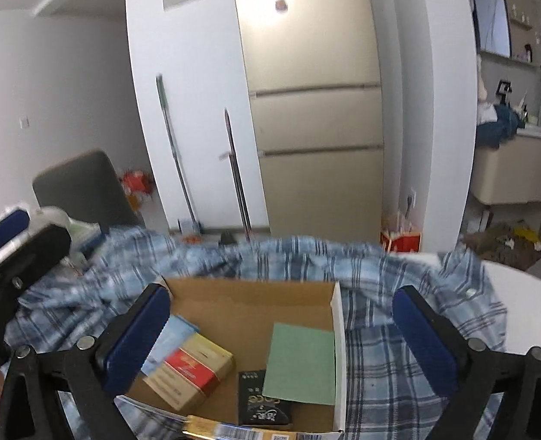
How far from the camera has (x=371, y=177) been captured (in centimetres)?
103.7

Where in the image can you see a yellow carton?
[241, 438]

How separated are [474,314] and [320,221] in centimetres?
97.4

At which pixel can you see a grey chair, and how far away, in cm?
[82,189], 76.6 cm

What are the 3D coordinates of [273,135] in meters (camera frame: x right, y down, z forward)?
(0.010, -0.339, 1.028)

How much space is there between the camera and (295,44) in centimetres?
82.6

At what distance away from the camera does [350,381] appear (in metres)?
0.227

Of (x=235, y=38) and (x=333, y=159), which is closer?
(x=333, y=159)

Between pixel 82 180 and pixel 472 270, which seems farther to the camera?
pixel 82 180

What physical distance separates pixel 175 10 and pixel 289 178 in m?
1.314

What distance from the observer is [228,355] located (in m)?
0.251

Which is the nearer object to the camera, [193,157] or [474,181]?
[474,181]

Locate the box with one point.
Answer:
(254, 297)

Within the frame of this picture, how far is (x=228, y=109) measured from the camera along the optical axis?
4.854 ft

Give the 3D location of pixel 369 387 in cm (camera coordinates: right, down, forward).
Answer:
(9.8, 17.0, 21.5)

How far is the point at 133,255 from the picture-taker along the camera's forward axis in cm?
44.0

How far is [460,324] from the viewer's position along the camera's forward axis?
209mm

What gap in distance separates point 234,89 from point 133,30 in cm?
89.2

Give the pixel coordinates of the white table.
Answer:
(539, 301)

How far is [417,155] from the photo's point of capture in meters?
1.201

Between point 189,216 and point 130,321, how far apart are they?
6.297ft

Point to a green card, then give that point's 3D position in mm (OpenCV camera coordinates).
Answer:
[302,362], at (31, 144, 240)
